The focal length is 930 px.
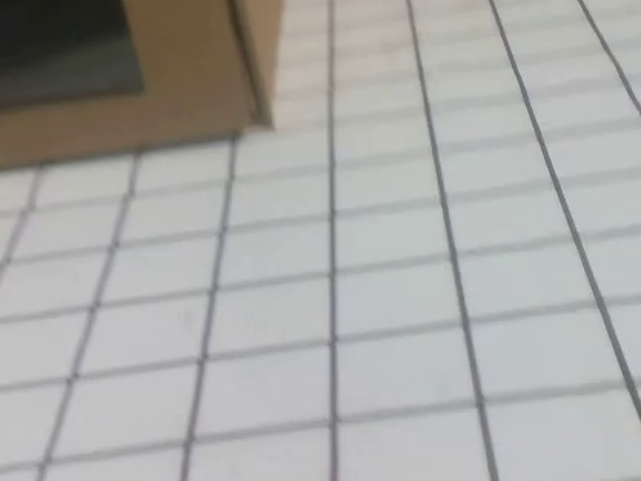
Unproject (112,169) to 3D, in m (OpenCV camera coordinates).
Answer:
(-0.099, -0.034, 0.450)

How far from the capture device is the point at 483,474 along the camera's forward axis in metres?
0.277

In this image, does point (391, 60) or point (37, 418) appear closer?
point (37, 418)

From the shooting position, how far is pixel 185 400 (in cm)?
32.1

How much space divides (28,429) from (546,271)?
0.629ft

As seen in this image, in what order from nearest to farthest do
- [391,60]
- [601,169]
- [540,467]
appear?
[540,467] < [601,169] < [391,60]

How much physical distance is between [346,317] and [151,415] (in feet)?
0.253

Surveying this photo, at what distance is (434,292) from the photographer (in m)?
0.345

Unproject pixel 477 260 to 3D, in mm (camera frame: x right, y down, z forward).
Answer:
(61, 8, 356)

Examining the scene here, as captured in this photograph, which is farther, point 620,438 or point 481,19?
point 481,19

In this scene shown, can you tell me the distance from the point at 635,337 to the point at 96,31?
0.858 ft

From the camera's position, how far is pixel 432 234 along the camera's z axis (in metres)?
0.374

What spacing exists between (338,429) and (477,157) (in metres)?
0.163

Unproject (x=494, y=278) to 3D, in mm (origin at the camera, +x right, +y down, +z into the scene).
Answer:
(65, 15, 346)

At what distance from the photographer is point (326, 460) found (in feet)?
0.954

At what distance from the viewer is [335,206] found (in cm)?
40.0

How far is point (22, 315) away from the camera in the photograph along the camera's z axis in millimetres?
371

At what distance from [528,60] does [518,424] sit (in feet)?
0.804

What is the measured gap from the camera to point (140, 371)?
33.6cm

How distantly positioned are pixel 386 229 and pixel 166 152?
132 millimetres

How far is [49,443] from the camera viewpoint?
0.316 meters

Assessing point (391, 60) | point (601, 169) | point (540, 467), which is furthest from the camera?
point (391, 60)

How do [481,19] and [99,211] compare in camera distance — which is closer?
[99,211]
